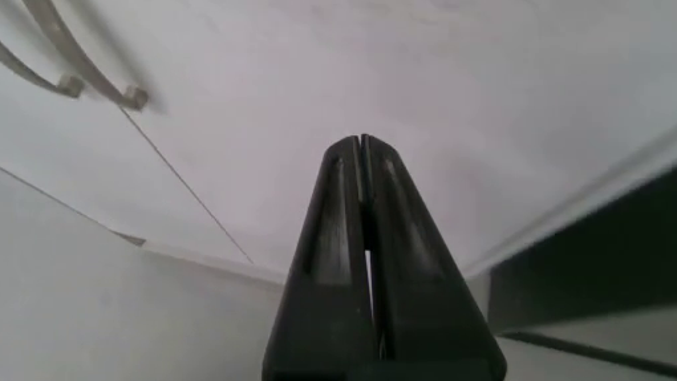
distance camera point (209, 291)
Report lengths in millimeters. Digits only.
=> 896
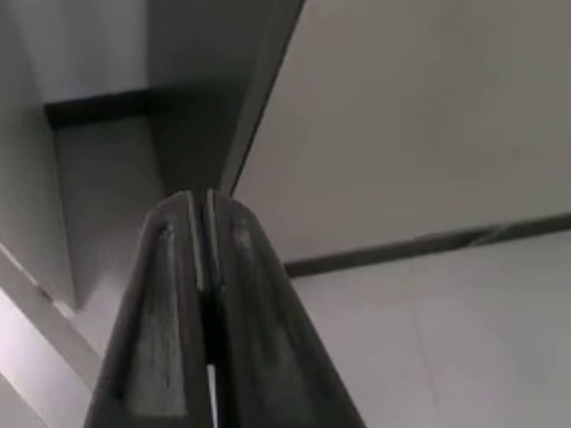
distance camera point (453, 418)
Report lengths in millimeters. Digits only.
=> 1032
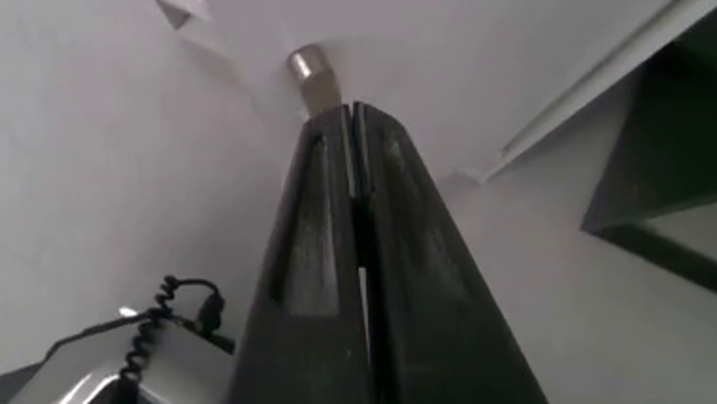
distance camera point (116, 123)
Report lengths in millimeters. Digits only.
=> 1032
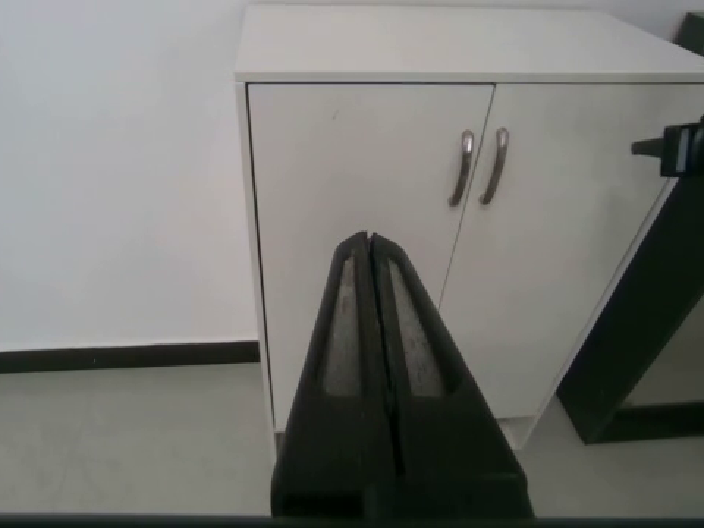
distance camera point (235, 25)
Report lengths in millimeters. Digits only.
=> 699
